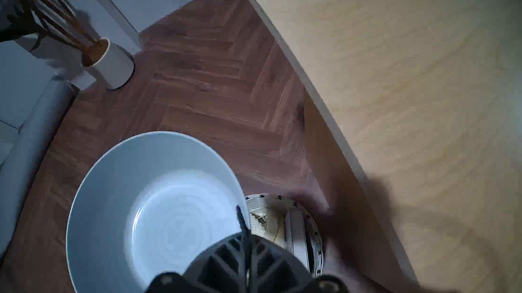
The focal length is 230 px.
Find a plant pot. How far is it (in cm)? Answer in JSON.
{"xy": [111, 66], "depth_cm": 114.0}
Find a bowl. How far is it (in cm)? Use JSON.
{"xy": [159, 197], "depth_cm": 17.1}
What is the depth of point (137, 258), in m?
0.158
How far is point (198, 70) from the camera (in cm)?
114.6
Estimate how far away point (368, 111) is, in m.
0.121
